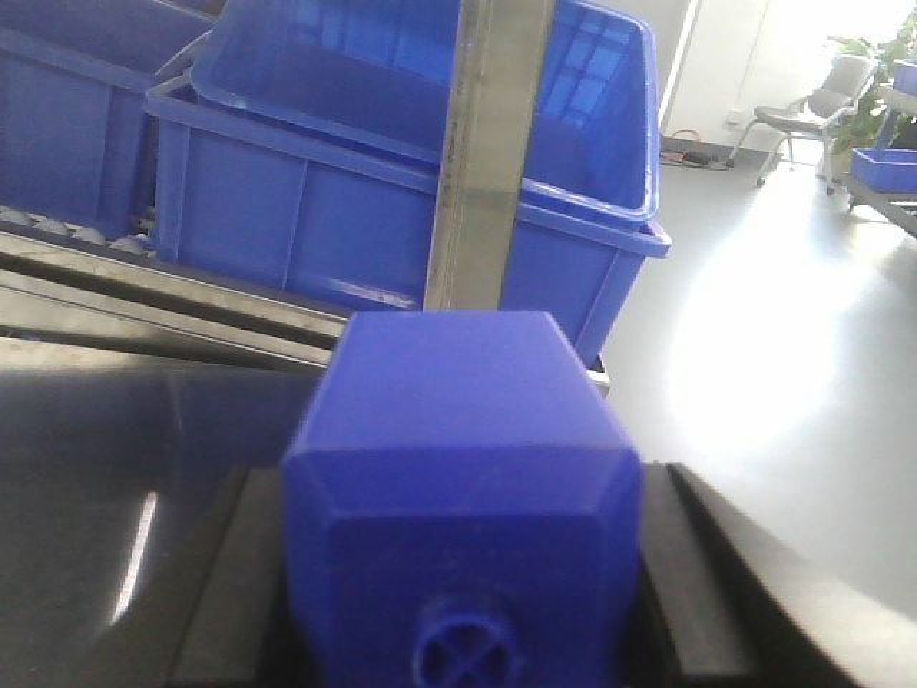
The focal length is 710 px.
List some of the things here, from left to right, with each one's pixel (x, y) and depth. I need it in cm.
- blue plastic bin: [76, 144]; 66.7 cm
- blue plastic bin: [261, 202]; 63.6 cm
- blue plastic bin: [378, 73]; 89.0 cm
- blue plastic bin: [462, 500]; 7.1 cm
- metal post: [500, 45]; 49.5 cm

